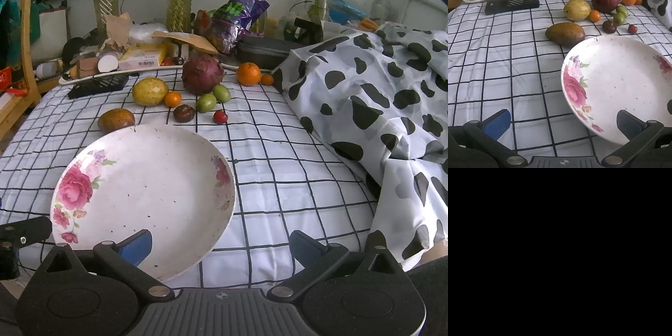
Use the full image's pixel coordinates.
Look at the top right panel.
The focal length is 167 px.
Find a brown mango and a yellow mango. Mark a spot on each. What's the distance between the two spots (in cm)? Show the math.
Brown mango: at (565, 33), depth: about 29.3 cm
Yellow mango: at (577, 9), depth: about 33.9 cm
Gap in the image plane: about 7.0 cm
Depth gap = 33.9 - 29.3 = 4.6 cm
Distance = sqrt(gap in the image plane^2 + depth gap^2) = sqrt(7.0^2 + 4.6^2) = 8.4 cm
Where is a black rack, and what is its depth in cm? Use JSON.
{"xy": [512, 3], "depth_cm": 40.0}
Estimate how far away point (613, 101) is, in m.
0.23
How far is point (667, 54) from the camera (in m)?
0.32
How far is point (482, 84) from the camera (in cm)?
24.4
